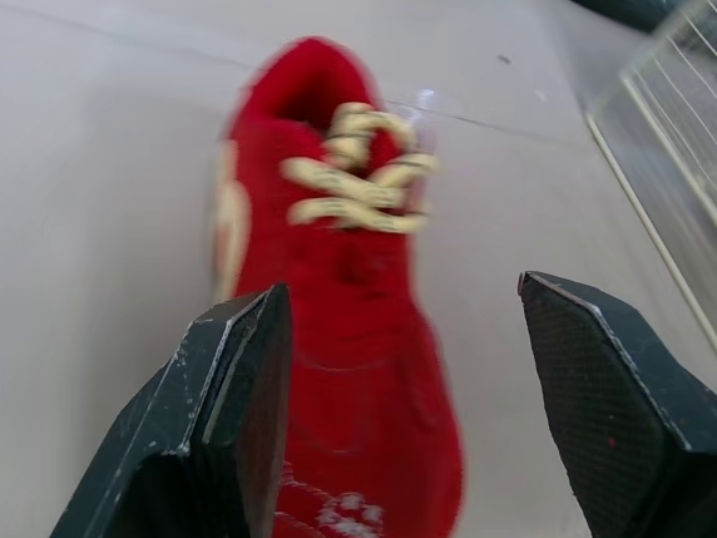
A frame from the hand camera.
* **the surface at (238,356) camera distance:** 0.069 meters
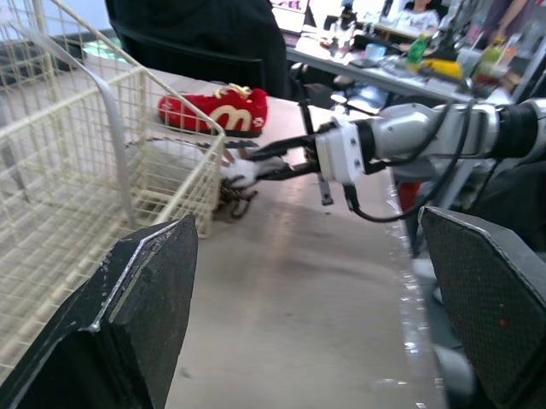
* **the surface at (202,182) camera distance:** 0.295 meters
